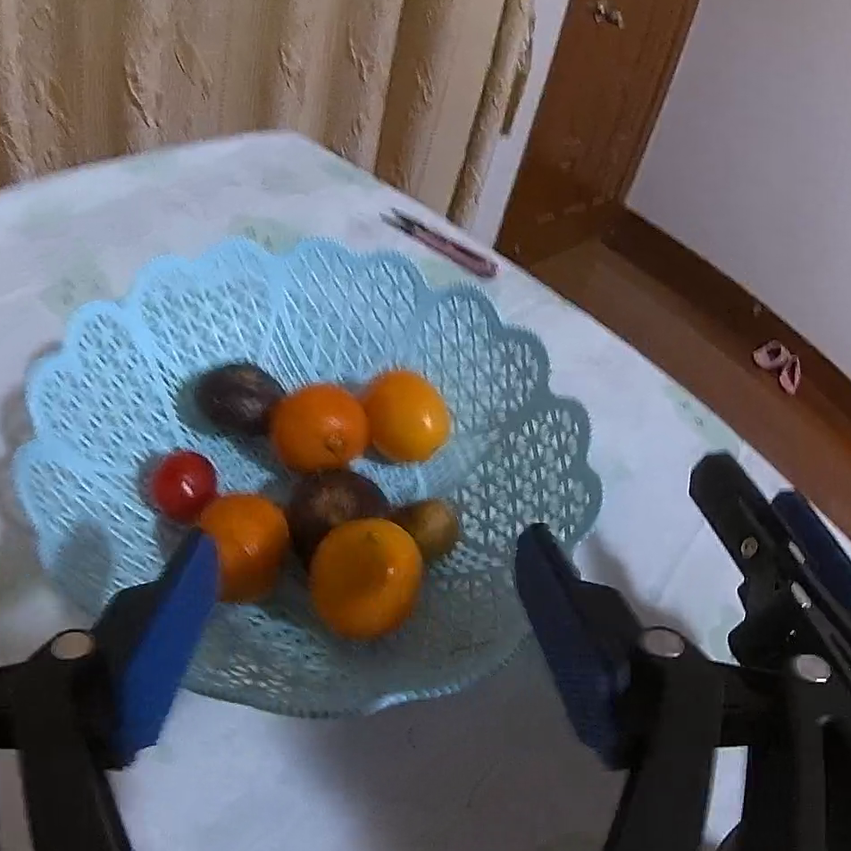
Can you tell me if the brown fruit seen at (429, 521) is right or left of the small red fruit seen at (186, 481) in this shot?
Right.
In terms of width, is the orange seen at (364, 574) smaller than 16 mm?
Nope.
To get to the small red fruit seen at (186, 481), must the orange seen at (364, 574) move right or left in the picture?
Left.
